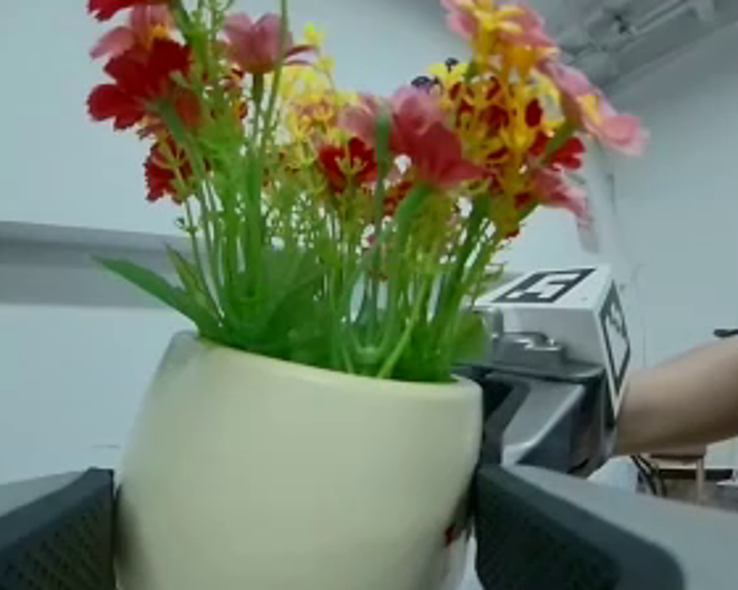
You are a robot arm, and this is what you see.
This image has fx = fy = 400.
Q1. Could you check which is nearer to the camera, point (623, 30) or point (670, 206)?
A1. point (623, 30)

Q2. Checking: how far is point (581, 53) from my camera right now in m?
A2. 2.45 metres

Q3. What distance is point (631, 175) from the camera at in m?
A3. 2.84 metres

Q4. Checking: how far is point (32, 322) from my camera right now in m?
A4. 0.73 metres

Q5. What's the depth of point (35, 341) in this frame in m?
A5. 0.73 metres

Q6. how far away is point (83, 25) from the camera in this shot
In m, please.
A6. 0.75 metres

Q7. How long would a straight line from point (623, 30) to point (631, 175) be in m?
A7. 1.18 metres

